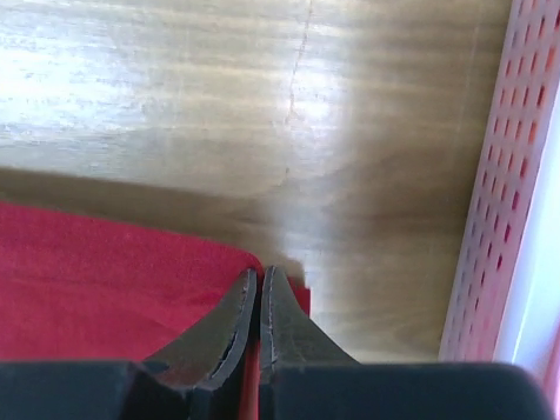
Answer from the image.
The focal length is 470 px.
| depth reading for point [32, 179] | 7.5in. |
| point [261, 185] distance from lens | 7.9in. |
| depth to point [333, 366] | 1.3in. |
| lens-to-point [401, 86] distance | 7.7in. |
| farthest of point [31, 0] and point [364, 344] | Point [364, 344]. |
